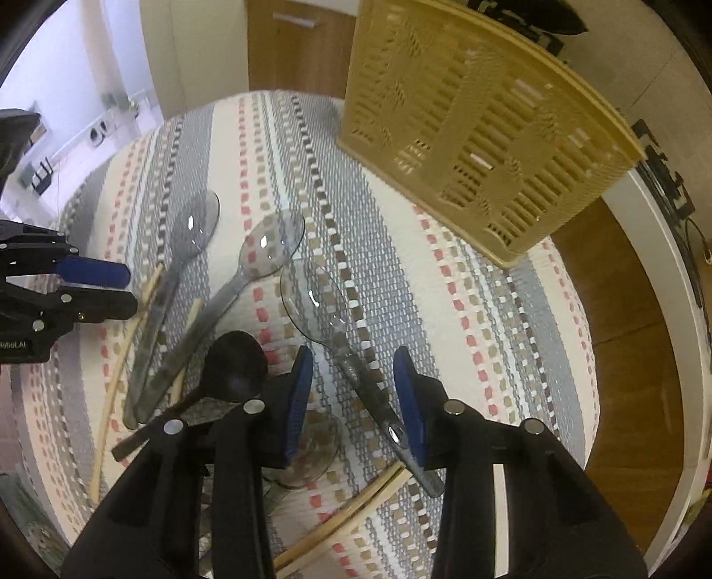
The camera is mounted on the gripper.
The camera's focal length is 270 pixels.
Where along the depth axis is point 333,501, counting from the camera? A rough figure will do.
13 cm.

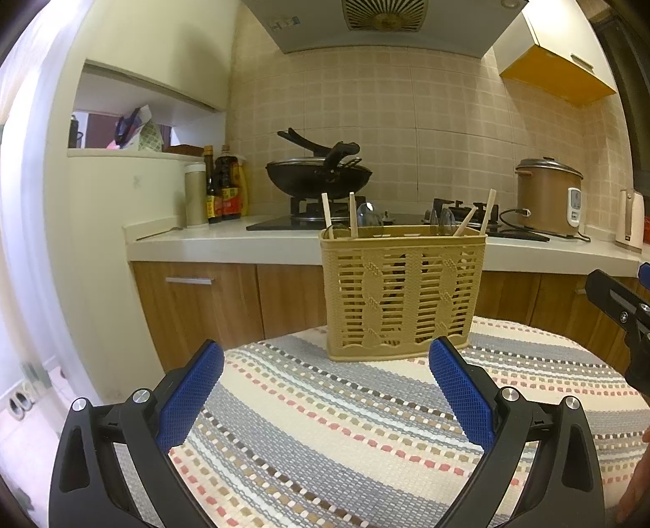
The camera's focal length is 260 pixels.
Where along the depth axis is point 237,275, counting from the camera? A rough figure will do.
51 cm.

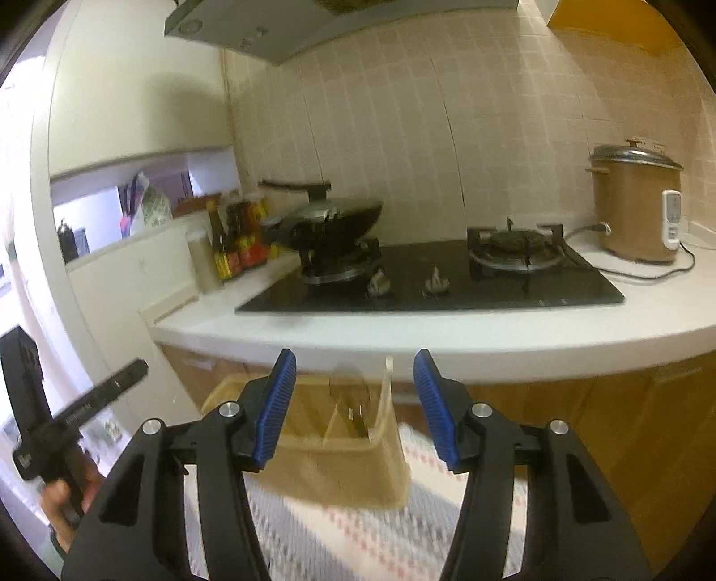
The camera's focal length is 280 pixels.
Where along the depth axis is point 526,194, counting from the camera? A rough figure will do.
68 cm.

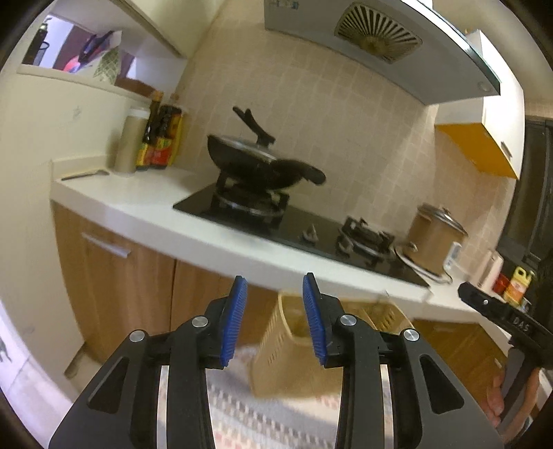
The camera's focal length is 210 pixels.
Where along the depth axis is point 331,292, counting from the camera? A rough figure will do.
38 cm.

